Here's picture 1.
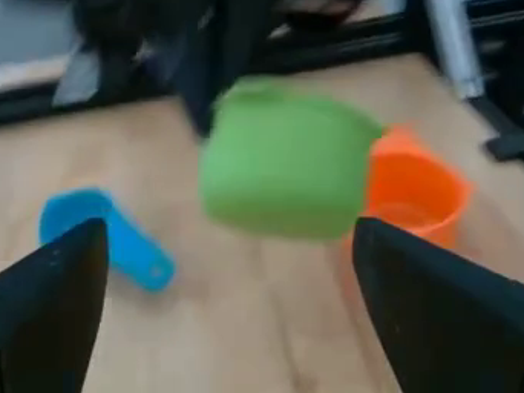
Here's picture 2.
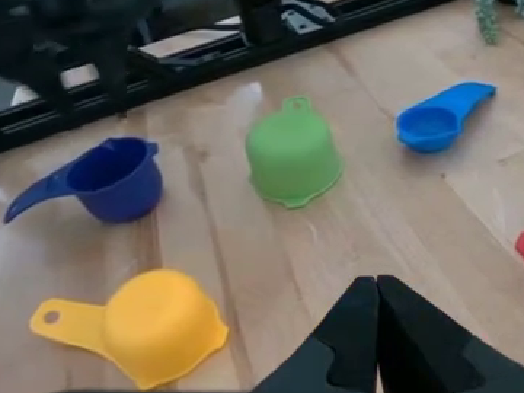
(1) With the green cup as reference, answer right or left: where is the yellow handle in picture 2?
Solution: left
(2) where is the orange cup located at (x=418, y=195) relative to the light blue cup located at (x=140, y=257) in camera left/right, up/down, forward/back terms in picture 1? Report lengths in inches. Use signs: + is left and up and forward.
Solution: -8.4, 1.8, 0.1
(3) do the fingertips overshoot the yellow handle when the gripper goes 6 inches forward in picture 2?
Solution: nope
